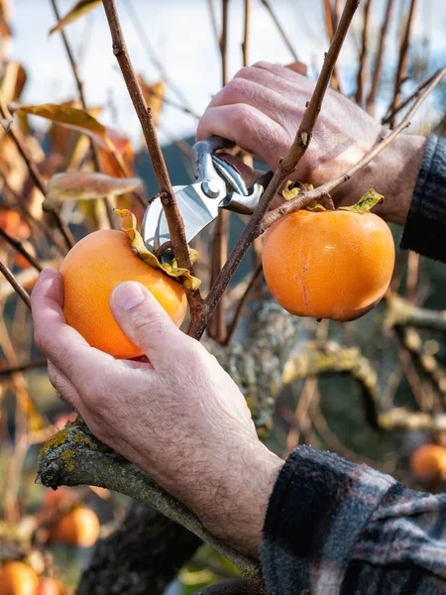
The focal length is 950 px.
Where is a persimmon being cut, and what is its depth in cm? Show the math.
Location: (328, 263)
Opposite edges: (263, 265), (393, 260)
Span in pixels = √((393 - 263)² + (265 - 260)²) = 130 px
True span ≈ 8.3 cm
Distance = focal length × true span / span in pixels = 950 × 8.3 / 130 = 60.7 cm
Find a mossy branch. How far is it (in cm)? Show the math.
Location: (122, 478)
Opposite edges: (49, 440), (259, 567)
Span in pixels = √((259 - 49)² + (567 - 440)²) = 245 px
True span ≈ 14.3 cm
Distance = focal length × true span / span in pixels = 950 × 14.3 / 245 = 55.4 cm
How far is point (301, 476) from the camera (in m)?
0.55
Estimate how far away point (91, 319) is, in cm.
57.0
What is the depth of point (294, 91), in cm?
70.2
